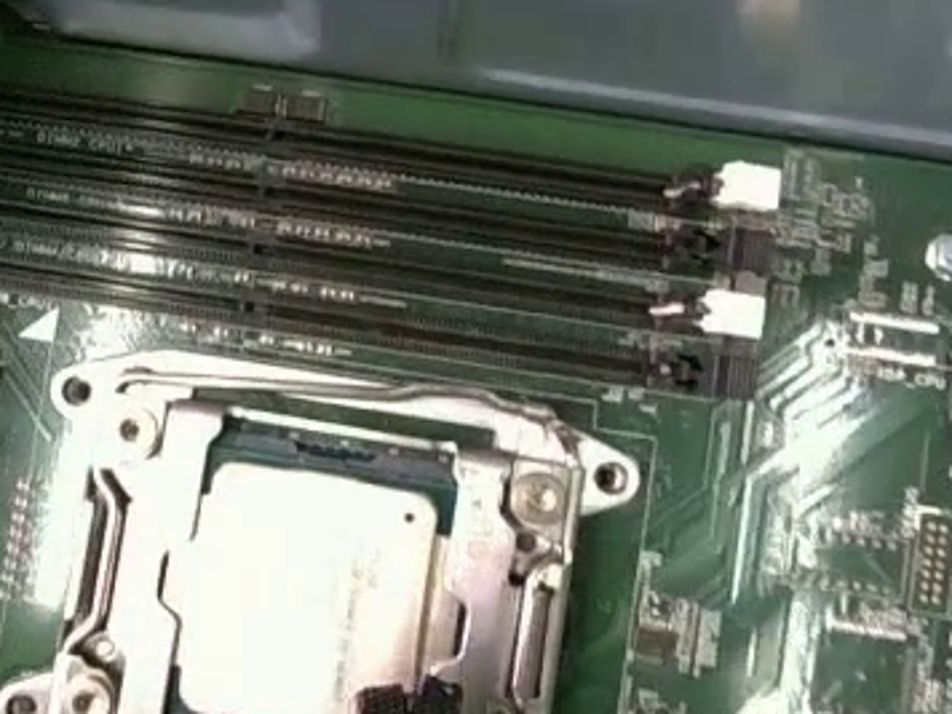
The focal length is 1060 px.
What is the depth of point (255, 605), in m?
0.175
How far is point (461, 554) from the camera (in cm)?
17.4
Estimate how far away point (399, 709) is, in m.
0.147
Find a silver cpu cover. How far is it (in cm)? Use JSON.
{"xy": [242, 592], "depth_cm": 17.6}
